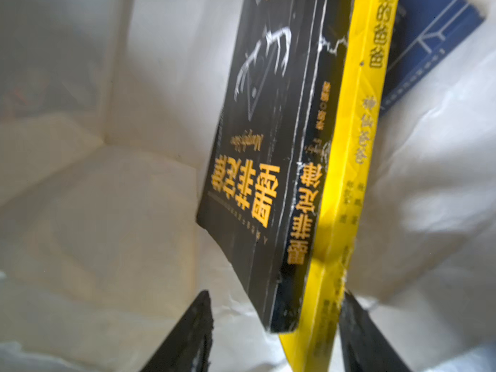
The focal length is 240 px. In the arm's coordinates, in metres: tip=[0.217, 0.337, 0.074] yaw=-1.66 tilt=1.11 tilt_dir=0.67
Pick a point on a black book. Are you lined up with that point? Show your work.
Black book: pixel (258, 135)
Spot straight below the gripper: (268, 303)
Error right in the picture ≈ -0.015 m
Error up in the picture ≈ 0.072 m
Picture right, in the arm's axes = (cos(yaw), sin(yaw)) = (cos(-1.66), sin(-1.66)) = (-0.089, -0.996)
Picture up, in the arm's axes = (-sin(yaw), cos(yaw)) = (0.996, -0.089)
Move = error right × picture right + error up × picture up = -0.015 × (-0.089, -0.996) + 0.072 × (0.996, -0.089) = (0.073, 0.009) m
Target = tip + move = (0.217, 0.337) + (0.073, 0.009) = (0.290, 0.346) m
Distance to move = √(0.073² + 0.009²) = 0.074 m
Lined up (within 0.02 m)? 0.074 ≥ 0.02, so no
